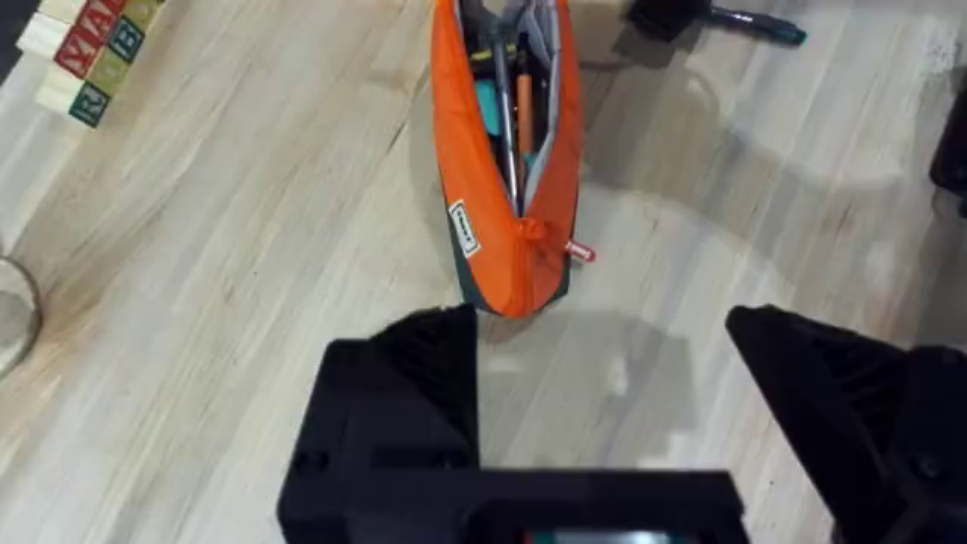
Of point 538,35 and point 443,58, point 443,58 is higher.
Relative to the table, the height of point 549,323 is 0 centimetres.
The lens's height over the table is 41 centimetres.
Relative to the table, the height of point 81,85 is 3 centimetres.
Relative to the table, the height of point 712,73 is 0 centimetres.
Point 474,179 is 9 centimetres above the table.
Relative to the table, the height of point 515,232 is 9 centimetres.
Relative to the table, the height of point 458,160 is 8 centimetres.
